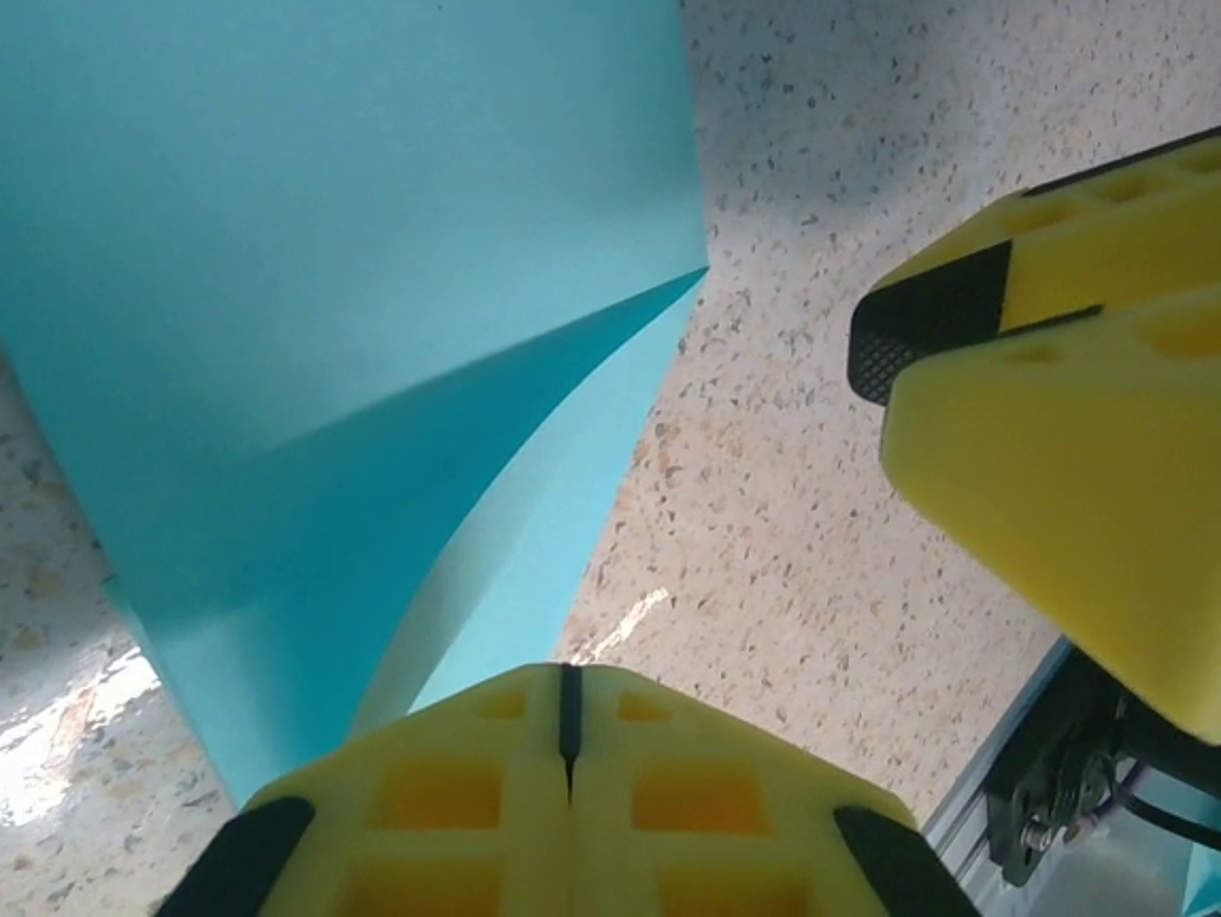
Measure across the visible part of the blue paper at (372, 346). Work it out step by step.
Actual span ≈ 10.1 cm
Edge pixels: (5, 346), (673, 346)
Apparent span = 673 - 5 = 668 px
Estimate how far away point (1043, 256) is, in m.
0.11
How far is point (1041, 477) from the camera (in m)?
0.08
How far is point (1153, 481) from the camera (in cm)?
7.3
